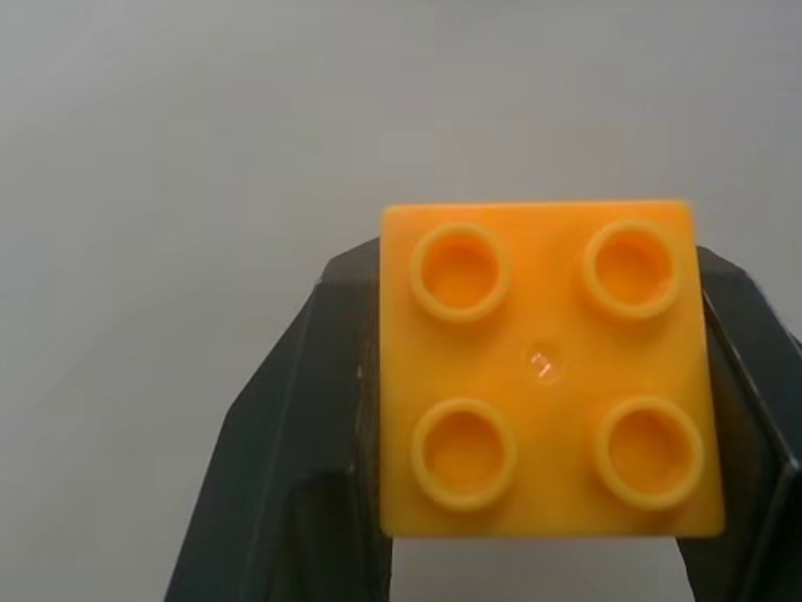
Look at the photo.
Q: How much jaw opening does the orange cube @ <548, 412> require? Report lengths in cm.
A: 3.2 cm.
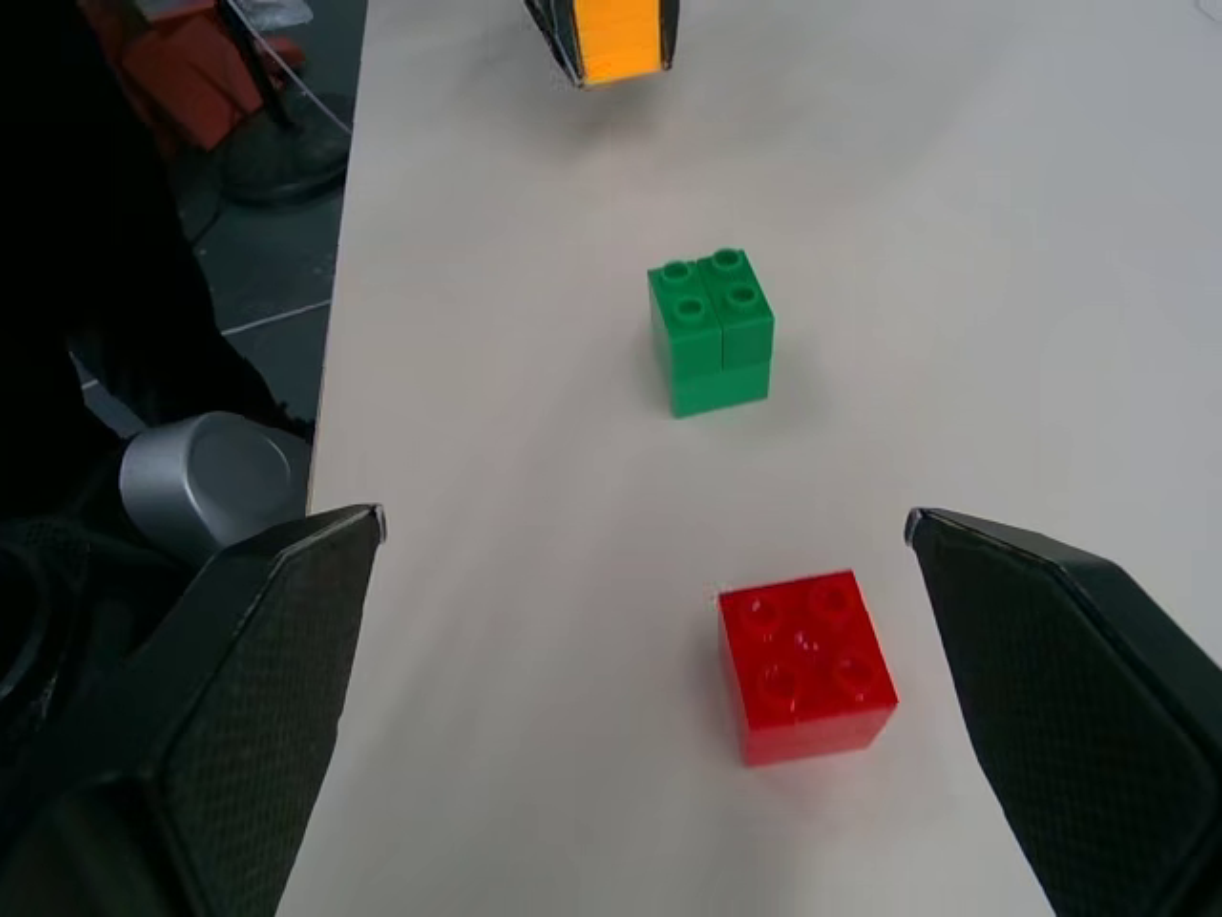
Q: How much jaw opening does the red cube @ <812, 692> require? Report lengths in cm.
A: 3.1 cm.
